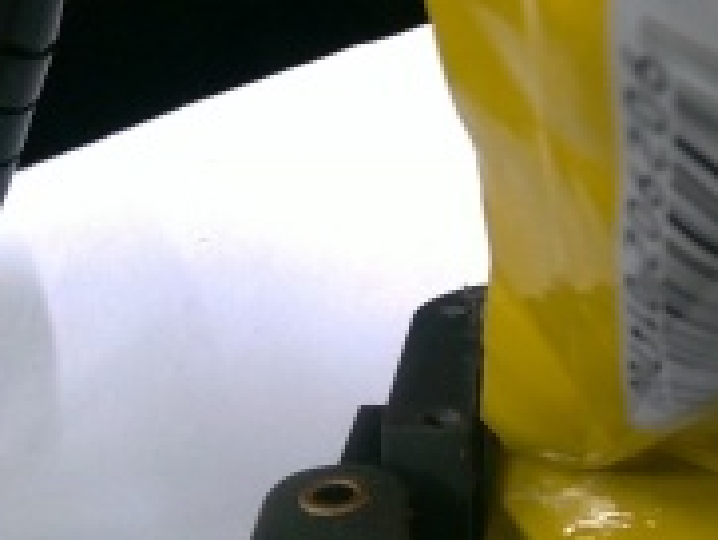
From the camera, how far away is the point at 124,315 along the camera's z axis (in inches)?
11.85

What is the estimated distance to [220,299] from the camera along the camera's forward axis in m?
0.295

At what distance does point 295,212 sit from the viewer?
0.319 meters

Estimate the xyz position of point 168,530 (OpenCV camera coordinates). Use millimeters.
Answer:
(-48, 68, 234)

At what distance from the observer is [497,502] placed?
0.259 ft

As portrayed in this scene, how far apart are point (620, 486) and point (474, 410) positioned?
18mm

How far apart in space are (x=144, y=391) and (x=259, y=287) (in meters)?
0.048

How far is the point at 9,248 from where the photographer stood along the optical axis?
1.126 ft

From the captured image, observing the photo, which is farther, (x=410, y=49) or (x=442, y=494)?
(x=410, y=49)

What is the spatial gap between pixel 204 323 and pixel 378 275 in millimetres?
57

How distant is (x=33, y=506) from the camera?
0.827 feet

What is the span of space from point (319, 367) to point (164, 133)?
0.511 ft

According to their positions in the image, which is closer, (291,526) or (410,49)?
(291,526)

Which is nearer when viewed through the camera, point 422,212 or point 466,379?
point 466,379

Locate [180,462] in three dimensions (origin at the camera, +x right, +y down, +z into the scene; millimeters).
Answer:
(-48, 54, 249)

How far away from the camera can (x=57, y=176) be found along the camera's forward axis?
37.0 centimetres

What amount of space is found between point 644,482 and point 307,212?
25.4 cm

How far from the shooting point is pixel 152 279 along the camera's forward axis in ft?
1.020

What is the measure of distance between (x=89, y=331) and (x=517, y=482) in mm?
243

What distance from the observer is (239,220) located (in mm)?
322

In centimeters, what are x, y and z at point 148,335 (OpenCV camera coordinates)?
(-6.5, 2.1, 29.0)

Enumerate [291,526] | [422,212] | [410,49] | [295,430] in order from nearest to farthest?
[291,526], [295,430], [422,212], [410,49]

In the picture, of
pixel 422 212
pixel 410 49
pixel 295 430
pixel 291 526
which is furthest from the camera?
pixel 410 49
